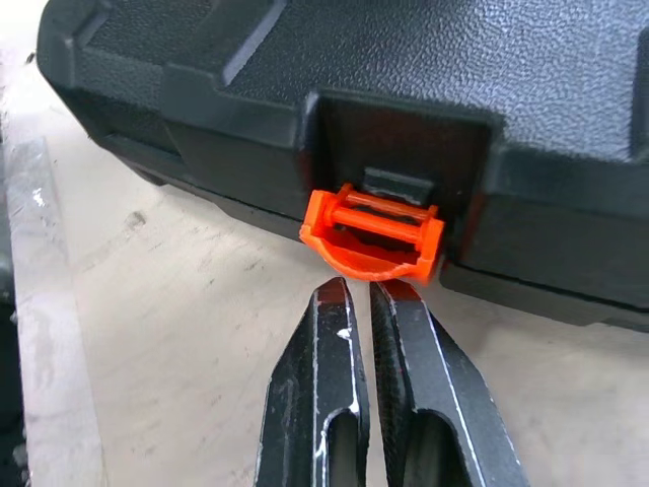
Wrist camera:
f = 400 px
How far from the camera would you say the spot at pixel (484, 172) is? 2.7 in
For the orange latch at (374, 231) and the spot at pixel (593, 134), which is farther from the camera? the orange latch at (374, 231)
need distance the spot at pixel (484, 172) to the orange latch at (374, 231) 1.0 in
